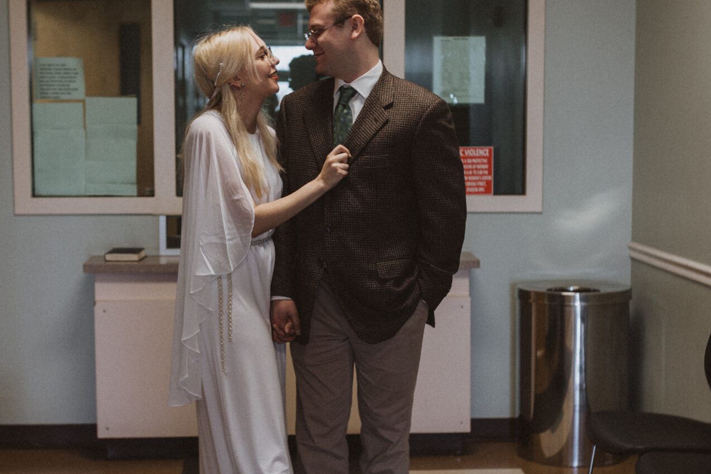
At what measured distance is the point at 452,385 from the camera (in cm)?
469

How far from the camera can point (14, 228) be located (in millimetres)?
4788

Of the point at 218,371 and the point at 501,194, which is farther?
the point at 501,194

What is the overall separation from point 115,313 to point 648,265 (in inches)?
88.8

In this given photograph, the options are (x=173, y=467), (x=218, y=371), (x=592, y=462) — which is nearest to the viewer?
(x=218, y=371)

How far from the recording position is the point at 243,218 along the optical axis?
2.88 meters

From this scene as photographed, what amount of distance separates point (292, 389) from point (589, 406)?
1.23m

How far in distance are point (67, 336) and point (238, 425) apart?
2.16m

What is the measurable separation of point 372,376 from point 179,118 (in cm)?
213

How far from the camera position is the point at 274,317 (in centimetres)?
306

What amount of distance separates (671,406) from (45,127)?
288 centimetres

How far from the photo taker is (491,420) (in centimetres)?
503

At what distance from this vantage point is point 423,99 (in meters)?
3.05

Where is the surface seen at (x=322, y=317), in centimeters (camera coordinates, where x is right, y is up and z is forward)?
(-9, -23, 308)

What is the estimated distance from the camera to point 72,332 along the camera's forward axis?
4.85 m

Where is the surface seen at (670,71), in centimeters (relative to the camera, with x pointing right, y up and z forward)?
(127, 67, 452)

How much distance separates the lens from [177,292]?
297cm

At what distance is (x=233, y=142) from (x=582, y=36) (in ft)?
8.14

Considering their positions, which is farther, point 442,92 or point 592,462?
point 442,92

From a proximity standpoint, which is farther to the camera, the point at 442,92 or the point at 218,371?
the point at 442,92

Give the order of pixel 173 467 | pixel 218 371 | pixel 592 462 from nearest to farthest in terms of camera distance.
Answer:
1. pixel 218 371
2. pixel 592 462
3. pixel 173 467

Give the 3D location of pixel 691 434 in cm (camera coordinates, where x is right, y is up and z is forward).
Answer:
(100, -59, 332)

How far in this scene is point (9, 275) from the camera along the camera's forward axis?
4.80m
